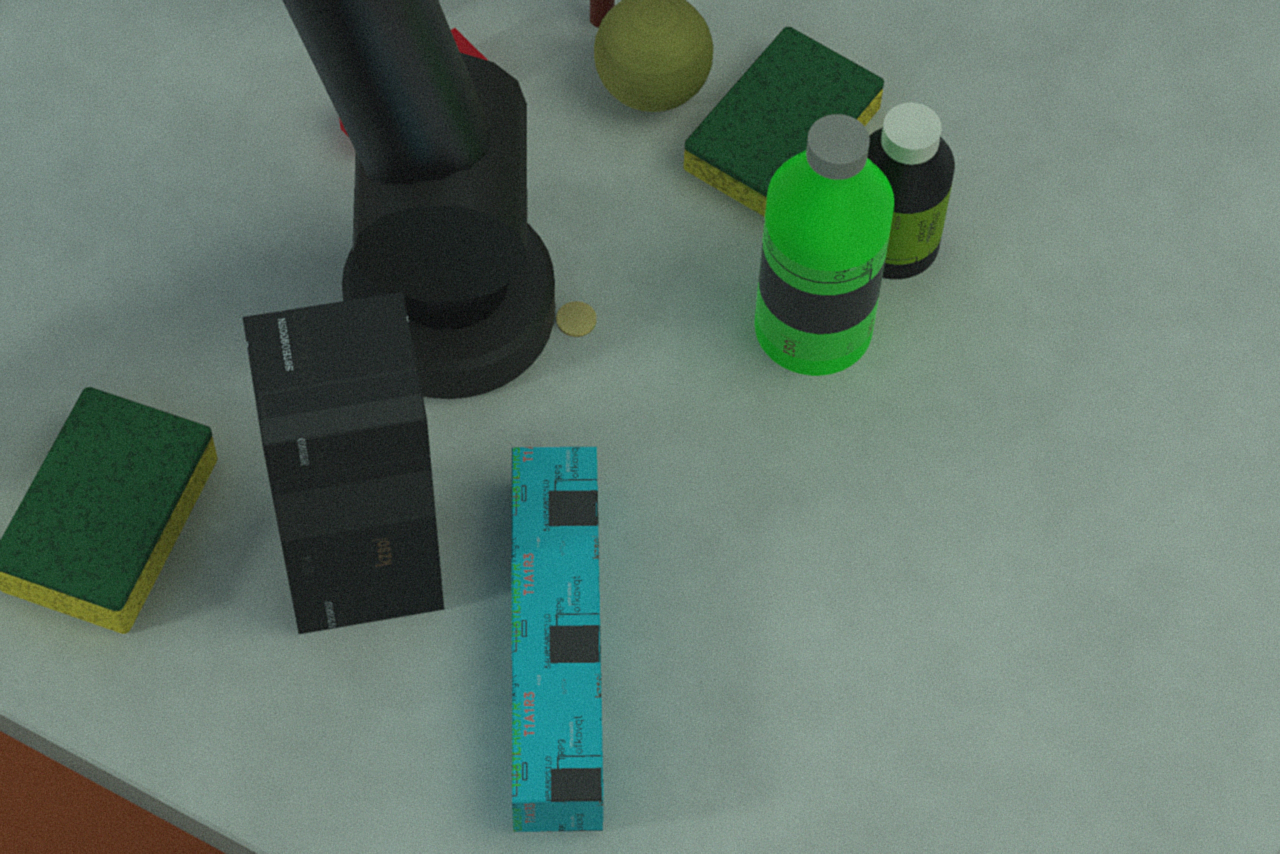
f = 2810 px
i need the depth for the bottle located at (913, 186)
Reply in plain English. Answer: The range from the camera to the bottle located at (913, 186) is 1.46 m.
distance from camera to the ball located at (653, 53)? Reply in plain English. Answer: In camera coordinates, the ball located at (653, 53) has a depth of 1.53 m.
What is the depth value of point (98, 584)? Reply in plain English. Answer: By my estimate, point (98, 584) is 1.39 m from the camera.
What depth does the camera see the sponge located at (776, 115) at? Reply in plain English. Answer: The estimated depth of the sponge located at (776, 115) from the camera is 1.55 m.
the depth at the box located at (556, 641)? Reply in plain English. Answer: The distance between the lens and the box located at (556, 641) is 1.37 m.
